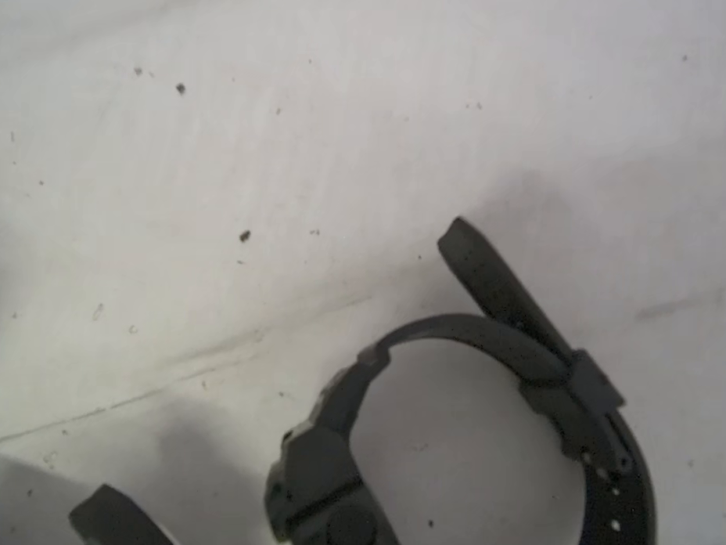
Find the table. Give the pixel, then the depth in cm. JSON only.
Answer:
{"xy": [435, 77], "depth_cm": 14.1}

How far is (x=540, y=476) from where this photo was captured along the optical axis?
4.90 inches

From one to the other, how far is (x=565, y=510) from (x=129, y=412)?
11.1cm

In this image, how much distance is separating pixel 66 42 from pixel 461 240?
0.125m

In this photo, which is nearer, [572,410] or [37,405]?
[572,410]

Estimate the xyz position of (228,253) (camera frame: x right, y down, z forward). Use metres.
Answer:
(-0.036, -0.005, 0.140)

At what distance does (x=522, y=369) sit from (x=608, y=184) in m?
0.049

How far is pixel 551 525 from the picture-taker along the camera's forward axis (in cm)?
12.3

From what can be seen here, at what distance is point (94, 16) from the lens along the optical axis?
0.154 metres

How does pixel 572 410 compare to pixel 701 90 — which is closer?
pixel 572 410

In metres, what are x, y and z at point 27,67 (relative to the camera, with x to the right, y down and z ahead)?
(-0.096, -0.055, 0.153)

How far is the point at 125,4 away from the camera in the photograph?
153 millimetres

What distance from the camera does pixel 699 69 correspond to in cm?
13.4

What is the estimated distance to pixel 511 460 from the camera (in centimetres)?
12.5

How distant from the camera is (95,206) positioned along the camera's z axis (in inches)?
5.72

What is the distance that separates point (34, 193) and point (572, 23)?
151 millimetres

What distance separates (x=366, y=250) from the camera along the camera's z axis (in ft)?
0.446
